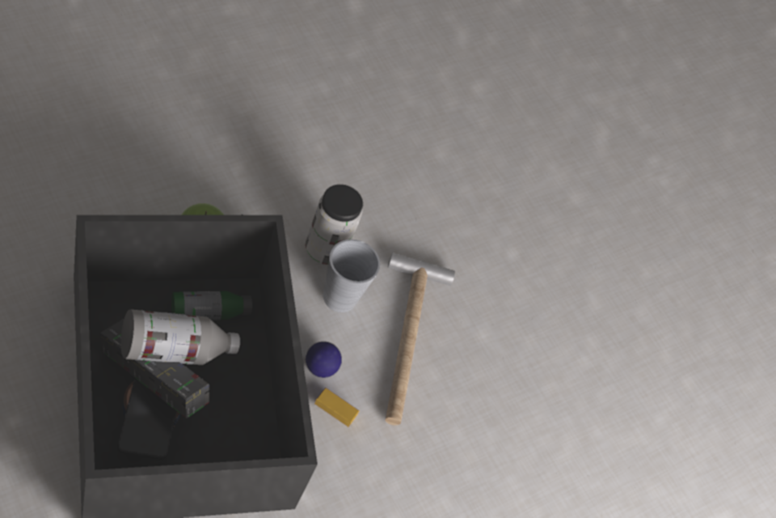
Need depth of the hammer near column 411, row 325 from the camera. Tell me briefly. Estimated at 1.89 metres.
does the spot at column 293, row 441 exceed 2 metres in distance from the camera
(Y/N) N
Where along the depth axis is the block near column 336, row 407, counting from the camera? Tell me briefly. Roughly 1.78 metres from the viewpoint.
